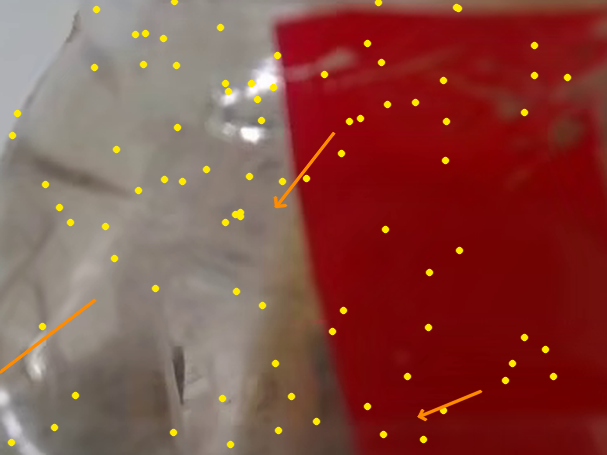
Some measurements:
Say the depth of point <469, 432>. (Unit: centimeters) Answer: Approx. 16.4 centimetres
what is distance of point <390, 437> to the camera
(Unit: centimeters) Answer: Approx. 16.2 centimetres
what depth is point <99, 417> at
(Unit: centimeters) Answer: Approx. 17.9 centimetres
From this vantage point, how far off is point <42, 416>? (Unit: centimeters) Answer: Approx. 18.0 centimetres
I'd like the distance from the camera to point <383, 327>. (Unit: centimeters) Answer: Approx. 18.4 centimetres
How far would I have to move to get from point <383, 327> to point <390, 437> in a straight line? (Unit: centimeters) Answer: Approx. 3.3 centimetres
